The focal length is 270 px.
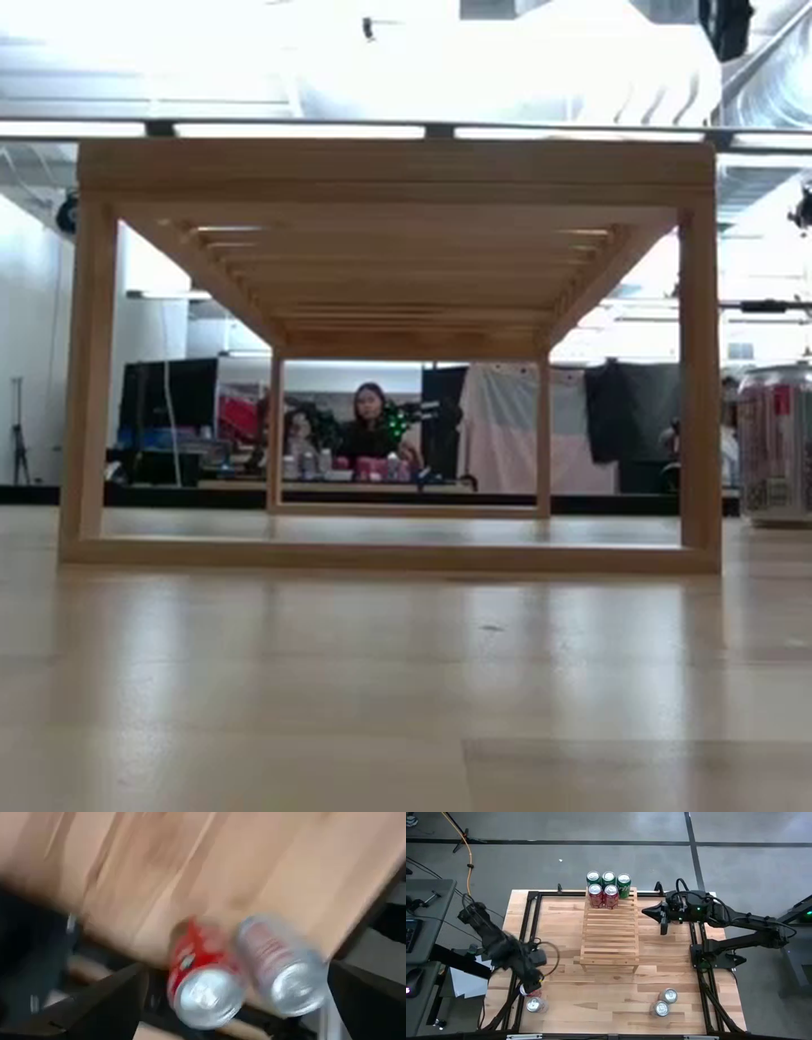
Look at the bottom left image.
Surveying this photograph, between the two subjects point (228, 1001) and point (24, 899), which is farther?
point (24, 899)

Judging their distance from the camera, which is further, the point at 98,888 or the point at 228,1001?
the point at 98,888

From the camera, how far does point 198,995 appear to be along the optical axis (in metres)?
0.209

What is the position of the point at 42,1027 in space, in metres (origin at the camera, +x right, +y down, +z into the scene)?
(-0.035, 0.022, 0.059)

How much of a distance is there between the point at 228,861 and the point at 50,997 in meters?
0.249

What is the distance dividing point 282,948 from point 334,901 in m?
0.147

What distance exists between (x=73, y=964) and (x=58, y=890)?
0.282 feet

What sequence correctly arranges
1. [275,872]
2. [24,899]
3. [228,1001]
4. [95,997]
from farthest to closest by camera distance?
[275,872] → [24,899] → [228,1001] → [95,997]

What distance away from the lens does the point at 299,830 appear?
0.963 feet

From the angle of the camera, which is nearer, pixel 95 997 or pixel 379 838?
pixel 95 997

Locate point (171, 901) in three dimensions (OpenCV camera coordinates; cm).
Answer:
(-3.5, -2.7, 30.5)

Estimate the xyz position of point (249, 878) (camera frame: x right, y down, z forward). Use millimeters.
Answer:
(53, -55, 306)

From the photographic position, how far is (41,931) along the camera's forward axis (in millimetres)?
274

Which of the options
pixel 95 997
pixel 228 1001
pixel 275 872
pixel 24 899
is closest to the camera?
pixel 95 997

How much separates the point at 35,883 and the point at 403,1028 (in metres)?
0.319

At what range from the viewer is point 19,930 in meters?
0.264

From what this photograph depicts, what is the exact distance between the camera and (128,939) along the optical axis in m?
0.314

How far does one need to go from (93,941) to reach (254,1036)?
0.251 m

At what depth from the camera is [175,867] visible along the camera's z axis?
29.3 cm

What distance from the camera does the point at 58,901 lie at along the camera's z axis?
0.291 metres

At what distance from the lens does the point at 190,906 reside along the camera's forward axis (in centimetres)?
30.9

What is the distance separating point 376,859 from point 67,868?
1.163 ft

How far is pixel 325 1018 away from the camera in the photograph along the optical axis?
0.326 metres
